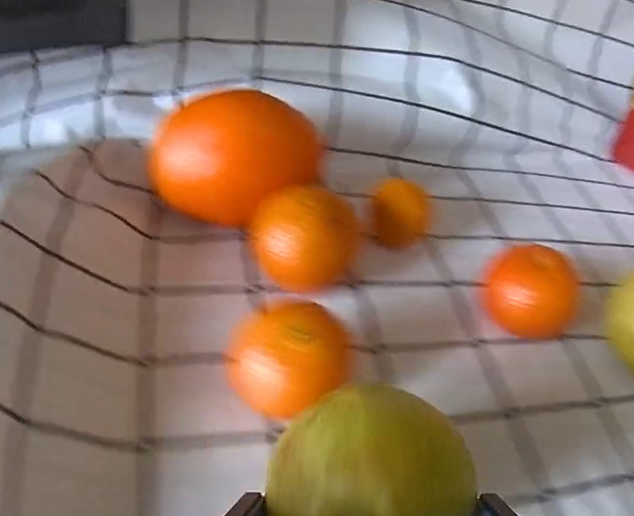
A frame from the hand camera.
I'd like to know the distance between point column 241, row 64 and point column 404, row 371. (Unit: centimetres) Use a full sentence. Answer: Point column 241, row 64 and point column 404, row 371 are 21.5 centimetres apart.
How far is point column 231, row 140 from me, looking through this camera in centimetres? Use a full sentence. Answer: The photo places point column 231, row 140 at a depth of 25.2 centimetres.
How far from point column 522, row 411 is point column 45, row 434 in centimetres? Use a full sentence. Answer: In the real scene, point column 45, row 434 and point column 522, row 411 are separated by 18.2 centimetres, point to point.
What's the camera's distance to point column 70, row 186 in centimetres? Use a full sentence. Answer: In this image, the depth of point column 70, row 186 is roughly 25.5 centimetres.
Could you estimate how far point column 241, row 64 is from the camera in centimetres? Use a full sentence. Answer: Along the camera's viewing axis, point column 241, row 64 is 34.4 centimetres out.
Tell me the distance from the camera to point column 249, row 474. (Unit: centimetres) Use a full sentence. Answer: The distance from the camera to point column 249, row 474 comes out to 18.9 centimetres.
Point column 45, row 434 — depth in centimetres? Use a full sentence. Answer: The photo places point column 45, row 434 at a depth of 17.2 centimetres.
